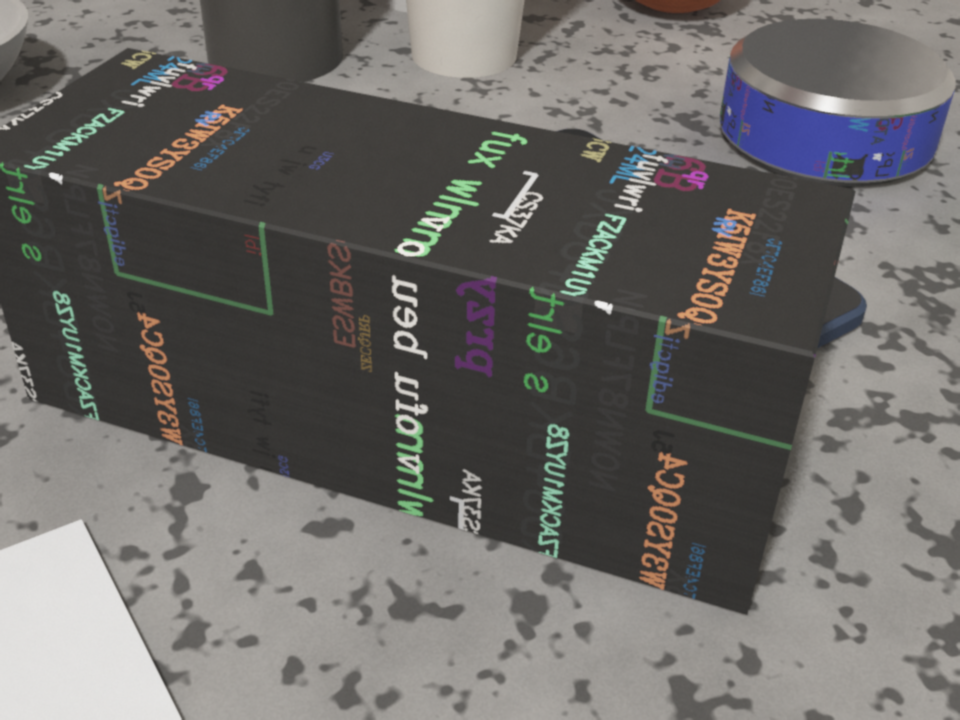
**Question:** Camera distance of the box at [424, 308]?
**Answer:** 247 mm.

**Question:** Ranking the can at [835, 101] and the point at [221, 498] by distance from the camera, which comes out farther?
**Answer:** The can at [835, 101].

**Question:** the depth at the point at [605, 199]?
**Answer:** 262 mm.

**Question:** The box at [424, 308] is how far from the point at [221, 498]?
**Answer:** 85 mm.

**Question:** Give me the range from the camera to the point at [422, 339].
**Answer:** 253 mm.

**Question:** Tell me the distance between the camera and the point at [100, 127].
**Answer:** 284 mm.

